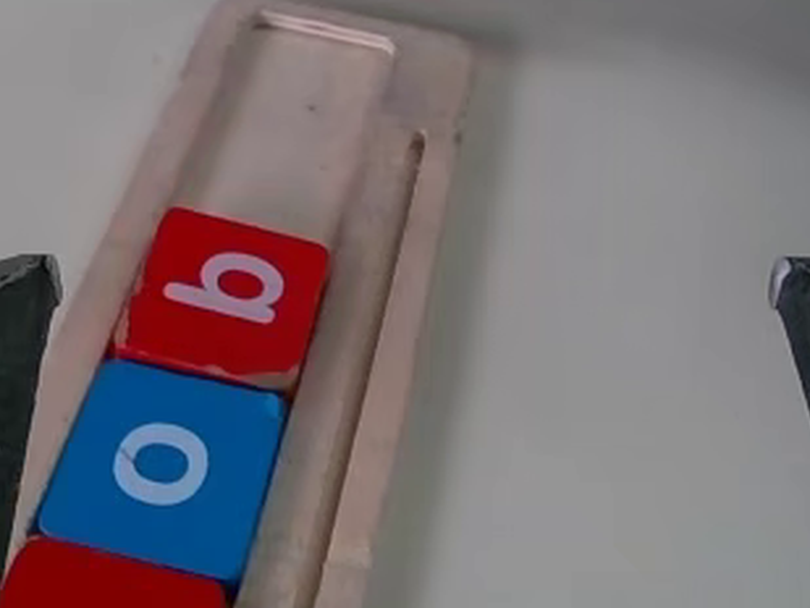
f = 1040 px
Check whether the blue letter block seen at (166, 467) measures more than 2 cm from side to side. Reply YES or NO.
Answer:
YES.
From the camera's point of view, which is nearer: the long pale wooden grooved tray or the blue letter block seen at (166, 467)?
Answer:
The blue letter block.
